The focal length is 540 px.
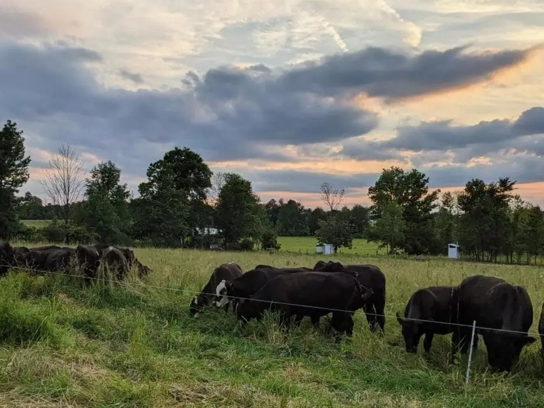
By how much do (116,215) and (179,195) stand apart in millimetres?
7702

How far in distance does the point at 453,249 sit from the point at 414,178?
17403 millimetres

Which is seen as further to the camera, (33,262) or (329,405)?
(33,262)

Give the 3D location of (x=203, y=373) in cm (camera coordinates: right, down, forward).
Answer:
(-97, 238, 748)

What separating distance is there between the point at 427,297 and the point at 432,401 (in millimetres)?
3744

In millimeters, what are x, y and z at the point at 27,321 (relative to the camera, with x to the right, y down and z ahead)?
(-4041, 1938, 8588)

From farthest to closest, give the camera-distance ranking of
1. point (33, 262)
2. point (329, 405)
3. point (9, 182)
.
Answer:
point (9, 182), point (33, 262), point (329, 405)

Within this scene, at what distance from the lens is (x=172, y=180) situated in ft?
187

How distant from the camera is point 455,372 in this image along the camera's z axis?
7949 millimetres

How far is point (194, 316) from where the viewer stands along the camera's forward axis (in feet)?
38.1

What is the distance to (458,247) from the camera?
185 feet

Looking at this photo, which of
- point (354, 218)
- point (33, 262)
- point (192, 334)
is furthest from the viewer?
point (354, 218)

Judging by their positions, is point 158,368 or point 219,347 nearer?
point 158,368

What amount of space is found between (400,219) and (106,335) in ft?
174

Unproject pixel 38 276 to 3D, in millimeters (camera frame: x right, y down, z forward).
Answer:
(-6822, 2129, 15220)

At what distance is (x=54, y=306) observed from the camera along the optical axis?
36.2ft

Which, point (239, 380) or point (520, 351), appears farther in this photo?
point (520, 351)

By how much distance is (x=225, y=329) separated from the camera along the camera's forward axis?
1072 centimetres

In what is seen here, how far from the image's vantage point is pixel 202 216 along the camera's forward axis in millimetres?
59540

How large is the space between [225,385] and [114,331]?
3.59 metres

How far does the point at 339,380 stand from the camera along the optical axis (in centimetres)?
755

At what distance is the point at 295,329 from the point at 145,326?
2882 mm

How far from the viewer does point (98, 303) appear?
1283 centimetres
